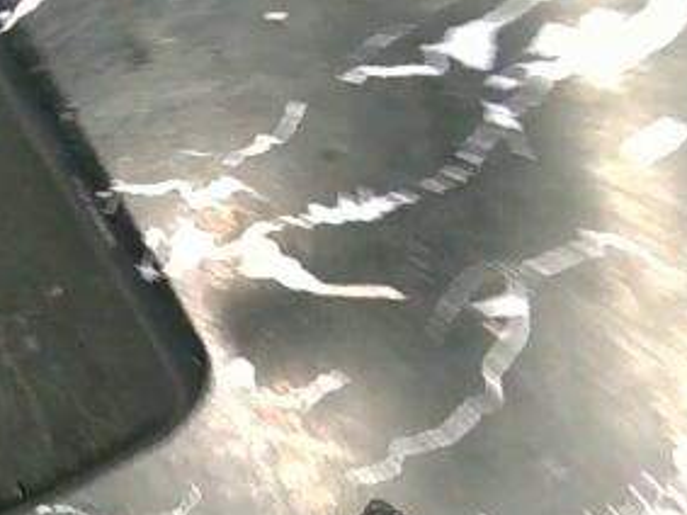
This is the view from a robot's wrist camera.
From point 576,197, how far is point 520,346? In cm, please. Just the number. 3.2
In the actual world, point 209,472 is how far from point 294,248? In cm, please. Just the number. 5.7
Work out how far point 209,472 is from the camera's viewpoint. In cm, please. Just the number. 22.1
